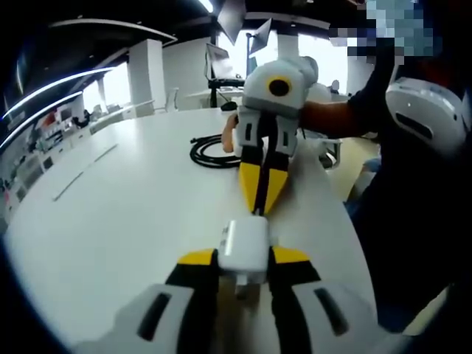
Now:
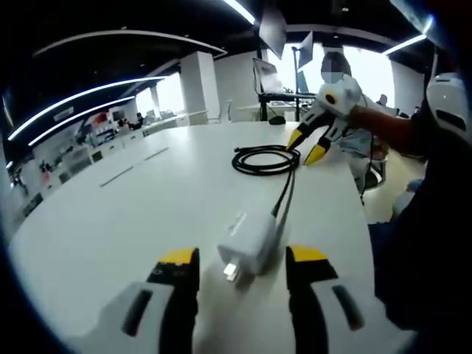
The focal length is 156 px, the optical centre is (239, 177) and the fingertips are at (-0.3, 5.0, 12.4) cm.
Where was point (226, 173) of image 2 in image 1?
[185, 168]
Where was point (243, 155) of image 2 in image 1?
[201, 146]
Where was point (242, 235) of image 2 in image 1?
[239, 250]
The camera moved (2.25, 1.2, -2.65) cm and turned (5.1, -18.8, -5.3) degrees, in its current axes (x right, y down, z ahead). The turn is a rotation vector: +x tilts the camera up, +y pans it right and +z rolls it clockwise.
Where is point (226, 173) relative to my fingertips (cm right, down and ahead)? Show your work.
Same point in image 1: (185, 168)
Lens distortion: too large to triangulate
Estimated depth ≈ 29.6 cm
Right of the camera = (x − centre x) × depth ÷ focal length = (226 − 239) × 29.6 ÷ 156 = -2.5 cm
Down from the camera = (y − centre y) × depth ÷ focal length = (173 − 177) × 29.6 ÷ 156 = -0.8 cm
From the fingertips = (right, down, depth) − fingertips = (-2.5, -0.8, 29.6) − (-0.3, 5.0, 12.4) = (-2.2, -5.8, 17.2) cm
If I closed now, would that point be between the fingertips? no
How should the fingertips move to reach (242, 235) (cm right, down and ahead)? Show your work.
Same point in image 1: (239, 250)
Lens distortion: small
Corrected for the turn = (239, 250) rotated by (-5.1, 18.8, 5.3) degrees = (285, 274)
Parallax in x = 285 − 242 = 43 px
Pixels from centre = 285 − 239 = 46 px
Depth = (focal length × move right − pixels from centre × move ahead) ÷ parallax = (156 × 2.25 − 46 × (-2.65)) ÷ 43 = (351 − (-121.9)) ÷ 43 = 472.9 ÷ 43 = 11.0 cm
Right of the camera ≈ 0.2 cm
Down from the camera ≈ 4.3 cm
From the fingertips = (right, down, depth) − fingertips = (0.2, 4.3, 11.0) − (-0.3, 5.0, 12.4) = (0.5, -0.7, -1.4) cm
If I closed now, would that point be between the fingertips? yes
